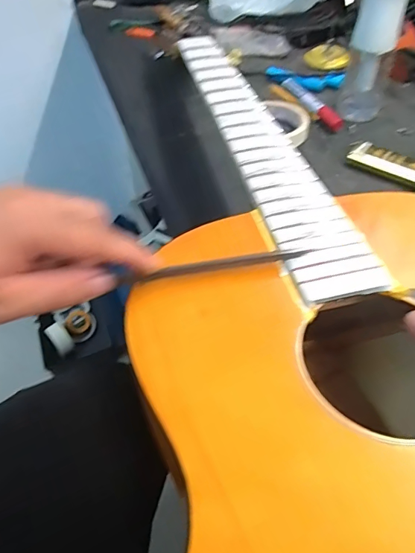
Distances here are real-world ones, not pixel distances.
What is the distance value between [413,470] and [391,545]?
33 millimetres

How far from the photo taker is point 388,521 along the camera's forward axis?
195mm

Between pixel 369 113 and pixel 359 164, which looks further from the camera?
pixel 369 113

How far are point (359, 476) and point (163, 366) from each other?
11.3 centimetres

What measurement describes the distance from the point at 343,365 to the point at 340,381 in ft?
0.046

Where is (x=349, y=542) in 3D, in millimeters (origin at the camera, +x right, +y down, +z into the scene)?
(62, 116, 193)

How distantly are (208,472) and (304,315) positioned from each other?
0.353ft

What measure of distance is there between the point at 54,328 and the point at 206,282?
41.33 inches

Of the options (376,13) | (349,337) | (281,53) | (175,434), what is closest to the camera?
(175,434)

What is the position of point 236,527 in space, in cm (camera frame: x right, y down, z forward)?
(1.3, 11.3, 20.0)

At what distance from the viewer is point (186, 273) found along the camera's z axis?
287mm

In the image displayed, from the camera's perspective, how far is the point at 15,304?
0.234 m

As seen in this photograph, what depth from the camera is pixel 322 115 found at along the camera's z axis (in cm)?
56.1

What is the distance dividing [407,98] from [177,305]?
52.4 centimetres

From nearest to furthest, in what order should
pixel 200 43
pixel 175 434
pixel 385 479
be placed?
pixel 385 479 < pixel 175 434 < pixel 200 43

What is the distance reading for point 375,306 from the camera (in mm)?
366

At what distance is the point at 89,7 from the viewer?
88.4 centimetres

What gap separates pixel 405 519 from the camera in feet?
0.638

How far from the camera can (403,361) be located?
0.352 metres

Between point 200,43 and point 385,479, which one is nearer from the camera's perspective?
point 385,479

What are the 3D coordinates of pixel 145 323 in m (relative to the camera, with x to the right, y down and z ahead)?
(-0.038, 0.028, 0.264)

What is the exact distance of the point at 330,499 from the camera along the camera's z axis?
0.669ft

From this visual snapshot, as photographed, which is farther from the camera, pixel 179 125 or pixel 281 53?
pixel 281 53
